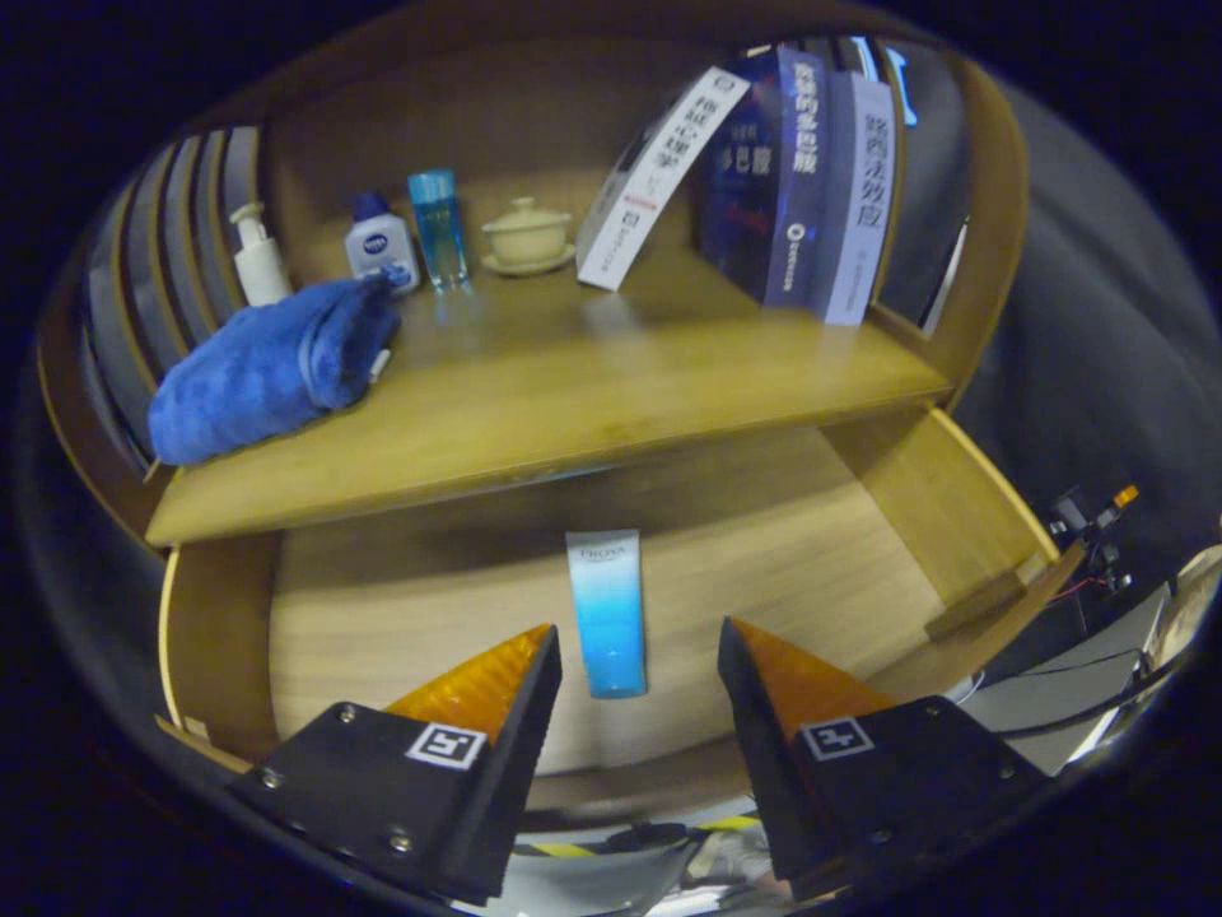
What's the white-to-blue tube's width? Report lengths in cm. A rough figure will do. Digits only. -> 4
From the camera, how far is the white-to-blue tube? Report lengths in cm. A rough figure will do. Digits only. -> 25
